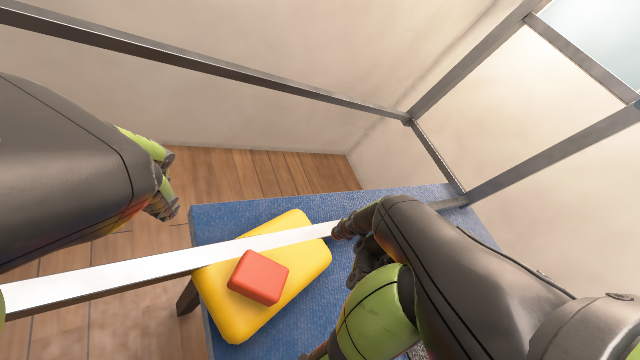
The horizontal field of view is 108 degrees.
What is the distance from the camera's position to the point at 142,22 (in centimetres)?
74.6

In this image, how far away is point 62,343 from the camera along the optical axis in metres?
0.69

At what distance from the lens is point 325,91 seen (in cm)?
78.8

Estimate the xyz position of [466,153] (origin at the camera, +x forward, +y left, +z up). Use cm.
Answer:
(131.9, -82.8, 15.0)

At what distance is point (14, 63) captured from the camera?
71.7cm

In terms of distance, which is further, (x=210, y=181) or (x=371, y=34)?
(x=210, y=181)

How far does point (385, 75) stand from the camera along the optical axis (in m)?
1.37

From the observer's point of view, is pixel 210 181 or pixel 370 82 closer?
pixel 210 181

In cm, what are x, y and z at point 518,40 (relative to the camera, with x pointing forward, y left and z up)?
(113.1, -96.2, 67.6)

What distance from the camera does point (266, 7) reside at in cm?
83.9

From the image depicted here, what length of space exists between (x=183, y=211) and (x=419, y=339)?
3.932 ft

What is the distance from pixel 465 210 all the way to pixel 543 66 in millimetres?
768

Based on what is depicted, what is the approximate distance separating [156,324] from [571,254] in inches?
66.64

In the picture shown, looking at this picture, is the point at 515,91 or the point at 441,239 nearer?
the point at 441,239

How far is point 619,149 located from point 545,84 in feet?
1.24

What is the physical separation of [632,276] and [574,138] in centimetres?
67.5

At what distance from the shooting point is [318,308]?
16.38 inches

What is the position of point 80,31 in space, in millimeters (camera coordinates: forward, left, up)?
(416, 426, 264)

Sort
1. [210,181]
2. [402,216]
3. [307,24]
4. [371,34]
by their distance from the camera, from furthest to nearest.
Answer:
[210,181], [371,34], [307,24], [402,216]

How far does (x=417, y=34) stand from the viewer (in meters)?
1.20

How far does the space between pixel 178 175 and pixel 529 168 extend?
4.792 ft

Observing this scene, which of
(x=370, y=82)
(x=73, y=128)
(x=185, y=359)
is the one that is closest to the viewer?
(x=73, y=128)

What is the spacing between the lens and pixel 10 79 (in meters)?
0.07
